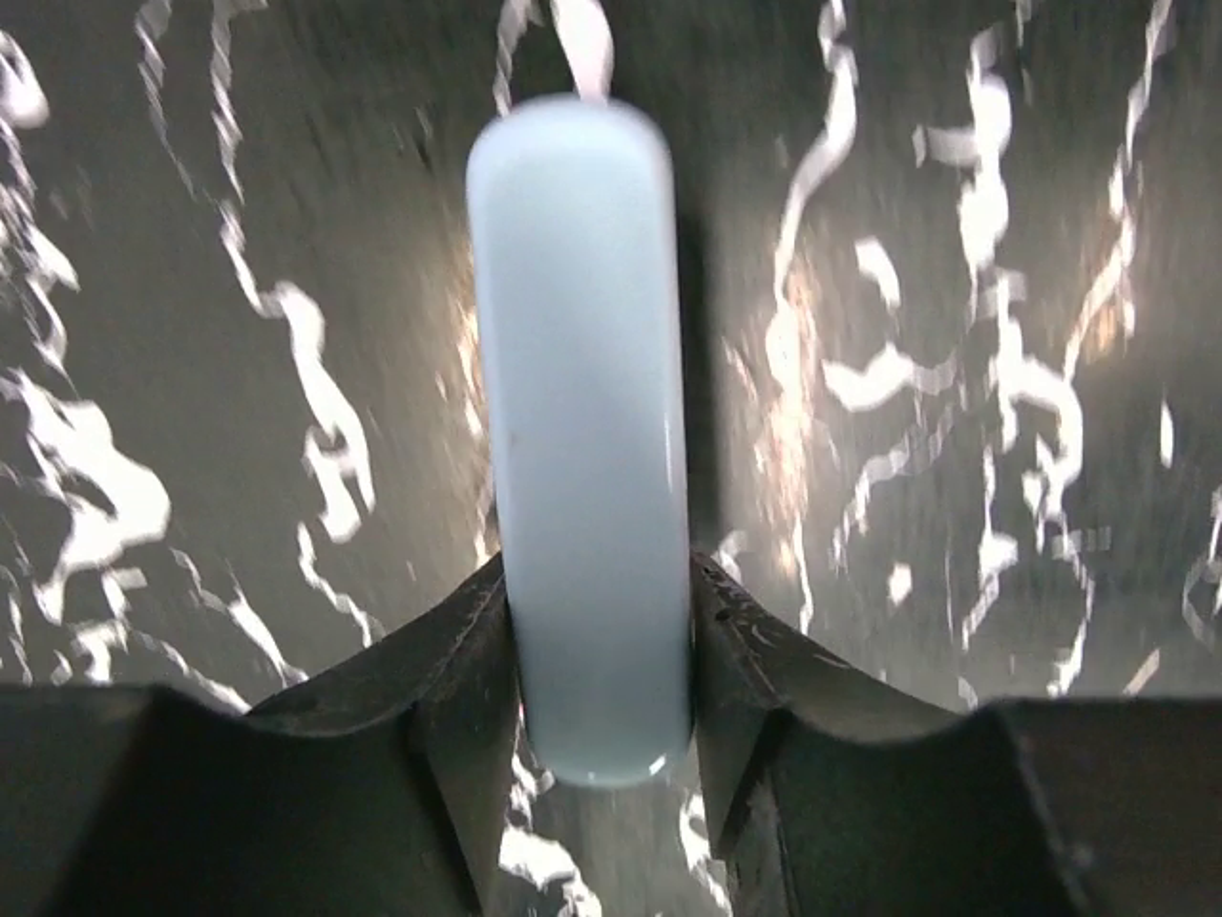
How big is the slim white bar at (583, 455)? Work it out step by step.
Actual span ≈ 10.5 cm
Edge pixels: (565, 96), (600, 785)
Span in the image = √((600 − 565)² + (785 − 96)²) = 690 px
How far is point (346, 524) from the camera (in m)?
0.16
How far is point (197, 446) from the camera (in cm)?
15.4
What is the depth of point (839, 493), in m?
0.15
